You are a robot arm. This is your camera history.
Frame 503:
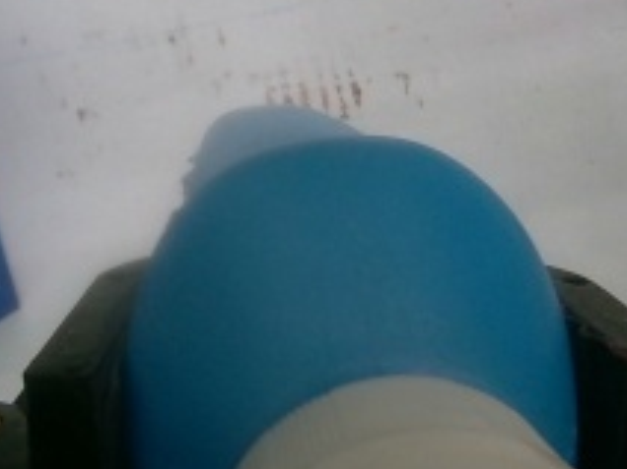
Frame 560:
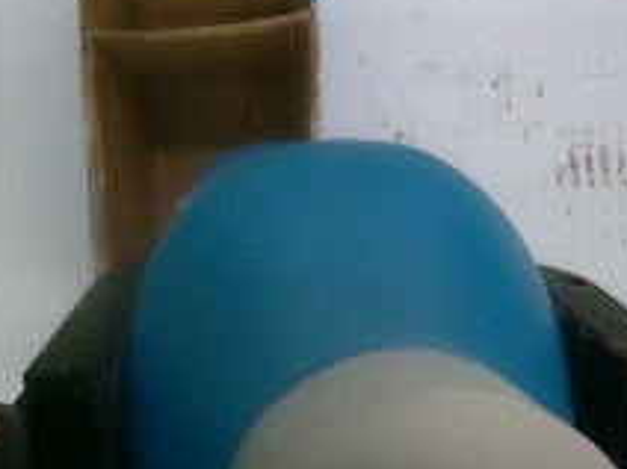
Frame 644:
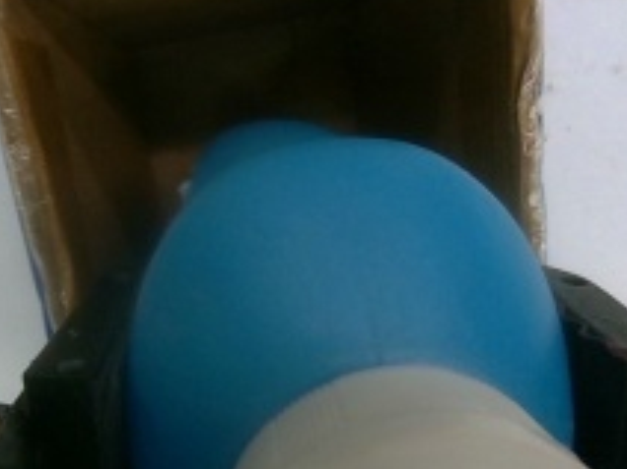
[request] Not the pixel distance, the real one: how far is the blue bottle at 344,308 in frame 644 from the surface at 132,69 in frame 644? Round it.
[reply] 21 cm
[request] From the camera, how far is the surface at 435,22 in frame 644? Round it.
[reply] 17 cm
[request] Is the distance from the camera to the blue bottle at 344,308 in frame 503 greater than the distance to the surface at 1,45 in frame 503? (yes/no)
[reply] no
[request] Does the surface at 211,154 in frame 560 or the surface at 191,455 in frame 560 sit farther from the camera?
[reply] the surface at 211,154 in frame 560
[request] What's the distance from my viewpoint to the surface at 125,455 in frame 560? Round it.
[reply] 8 cm
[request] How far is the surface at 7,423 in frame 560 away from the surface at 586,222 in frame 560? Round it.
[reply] 46 cm
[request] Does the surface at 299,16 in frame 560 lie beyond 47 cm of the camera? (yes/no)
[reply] no
